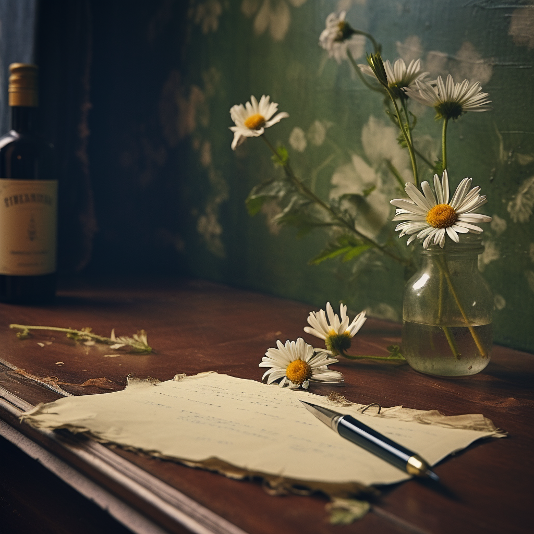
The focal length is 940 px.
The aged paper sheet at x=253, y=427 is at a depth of 67 cm.
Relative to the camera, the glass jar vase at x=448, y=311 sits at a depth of 79 cm.
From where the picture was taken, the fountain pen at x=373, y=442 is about 63 cm away.
